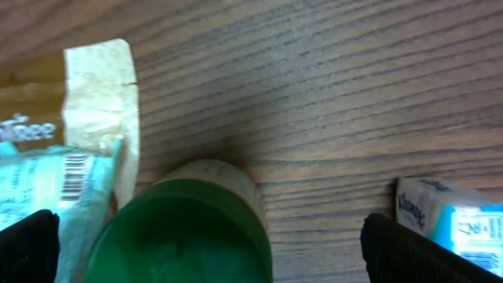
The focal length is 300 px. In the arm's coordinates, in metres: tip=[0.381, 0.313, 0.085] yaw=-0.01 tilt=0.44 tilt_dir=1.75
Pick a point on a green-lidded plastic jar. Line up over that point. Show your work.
Green-lidded plastic jar: pixel (184, 238)
Where the gripper would land: (218, 222)
Offset right in the image ≈ -0.012 m
Offset up in the image ≈ -0.006 m
Image right, in the arm's axes = (cos(yaw), sin(yaw)) = (cos(-0.01), sin(-0.01)) = (1.000, -0.010)
Image up, in the arm's axes = (-sin(yaw), cos(yaw)) = (0.010, 1.000)
Move = offset right × image right + offset up × image up = -0.012 × (1.000, -0.010) + (-0.006) × (0.010, 1.000) = (-0.012, -0.006) m
Goal = tip + move = (0.381, 0.313) + (-0.012, -0.006) = (0.369, 0.307) m
Distance to move = √((-0.012)² + (-0.006)²) = 0.013 m
Lined up before the move (within 0.02 m)? 0.013 < 0.02, so yes
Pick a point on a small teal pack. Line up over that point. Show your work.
Small teal pack: pixel (446, 211)
Where the gripper would land: (218, 222)
Offset right in the image ≈ 0.091 m
Offset up in the image ≈ -0.004 m
Image right, in the arm's axes = (cos(yaw), sin(yaw)) = (cos(-0.01), sin(-0.01)) = (1.000, -0.010)
Image up, in the arm's axes = (-sin(yaw), cos(yaw)) = (0.010, 1.000)
Move = offset right × image right + offset up × image up = 0.091 × (1.000, -0.010) + (-0.004) × (0.010, 1.000) = (0.091, -0.005) m
Goal = tip + move = (0.381, 0.313) + (0.091, -0.005) = (0.472, 0.308) m
Distance to move = √(0.091² + (-0.005)²) = 0.091 m
Lined up before the move (within 0.02 m)? 0.091 ≥ 0.02, so no
